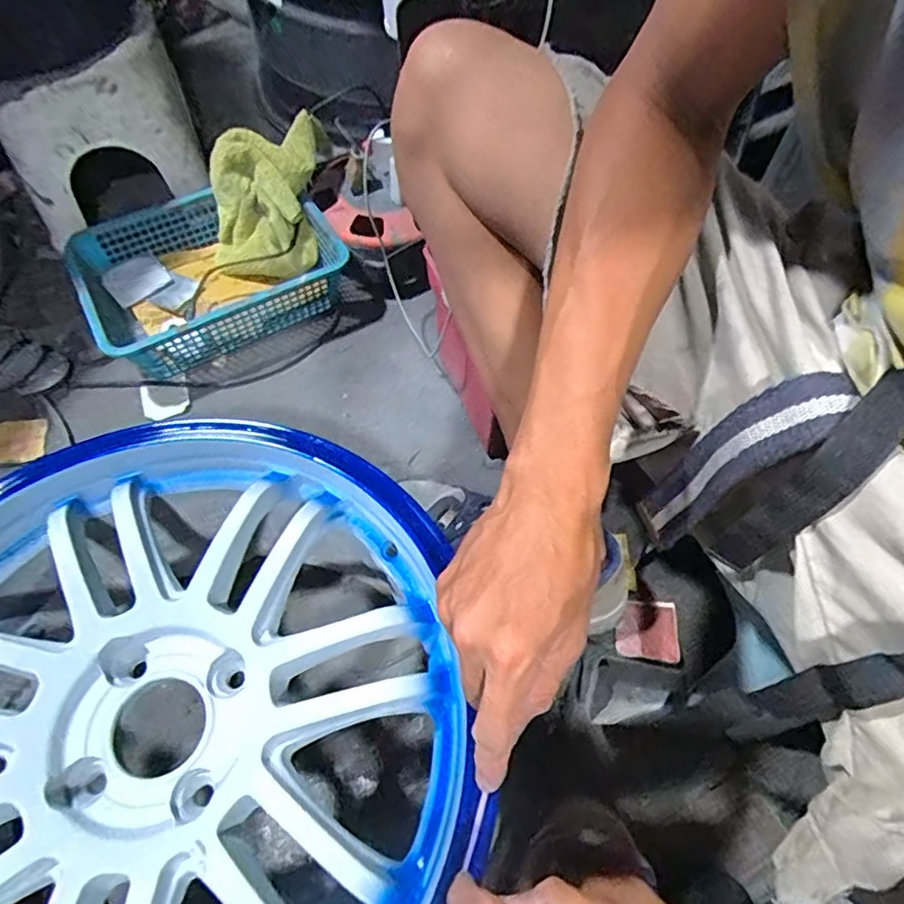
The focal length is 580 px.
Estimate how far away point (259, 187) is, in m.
0.666
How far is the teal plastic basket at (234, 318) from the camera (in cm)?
73.3
